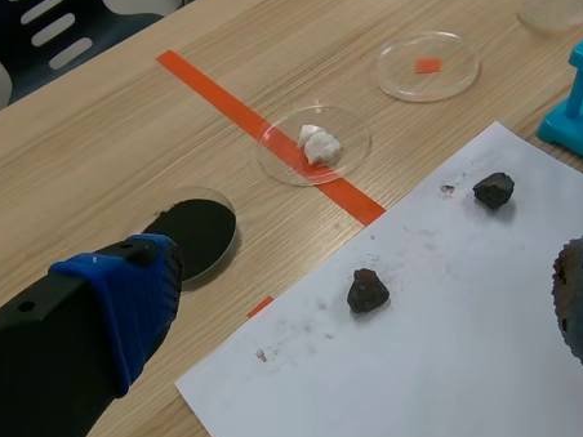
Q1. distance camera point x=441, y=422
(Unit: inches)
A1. Maybe 10.2in.

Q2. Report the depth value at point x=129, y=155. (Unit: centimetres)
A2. 45.7cm, roughly.

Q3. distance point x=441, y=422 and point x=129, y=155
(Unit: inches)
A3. Close to 13.3in.

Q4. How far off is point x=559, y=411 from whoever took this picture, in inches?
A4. About 9.8in.

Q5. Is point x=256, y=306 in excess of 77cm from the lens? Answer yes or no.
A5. no

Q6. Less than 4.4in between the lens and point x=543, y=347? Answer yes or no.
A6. no

